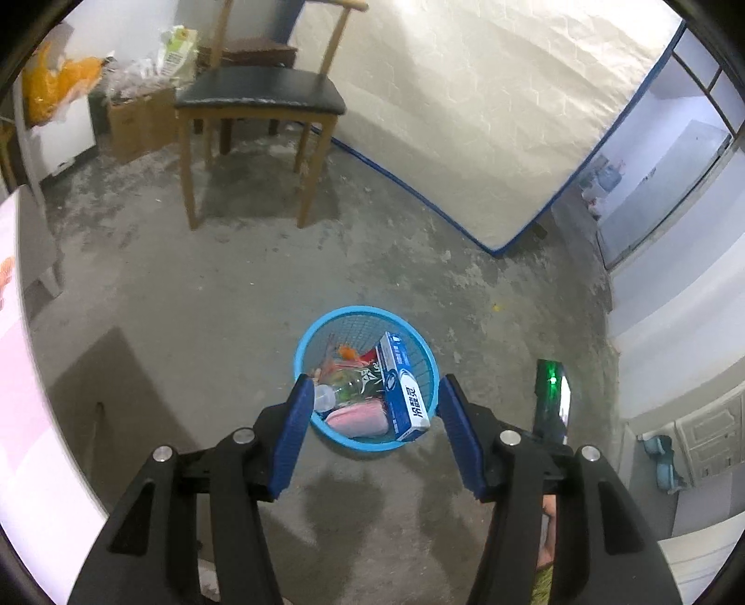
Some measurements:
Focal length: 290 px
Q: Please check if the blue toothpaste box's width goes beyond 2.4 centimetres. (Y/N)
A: Y.
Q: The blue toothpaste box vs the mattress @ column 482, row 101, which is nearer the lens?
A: The blue toothpaste box.
